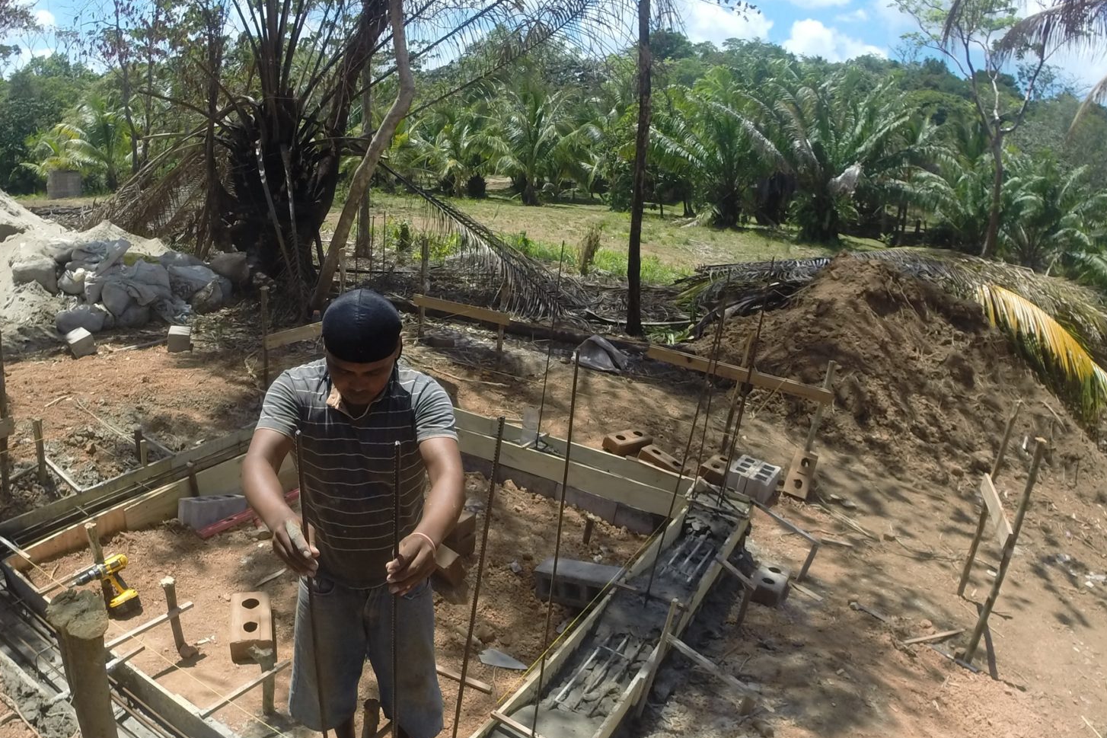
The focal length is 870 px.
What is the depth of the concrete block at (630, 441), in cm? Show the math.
Endpoints: (601, 444), (652, 441)
Real size ~ 36.7 cm
Size in the image = sqrt((652 - 601)**2 + (444 - 441)**2) = 51 px
Depth = focal length * real size / size in the image = 870 * 36.7 / 51 = 626.1 cm
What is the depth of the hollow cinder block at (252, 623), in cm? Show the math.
Endpoints: (249, 591), (253, 662)
Real size ~ 34.1 cm
Size in the image = sqrt((253 - 249)**2 + (662 - 591)**2) = 71 px
Depth = focal length * real size / size in the image = 870 * 34.1 / 71 = 417.8 cm
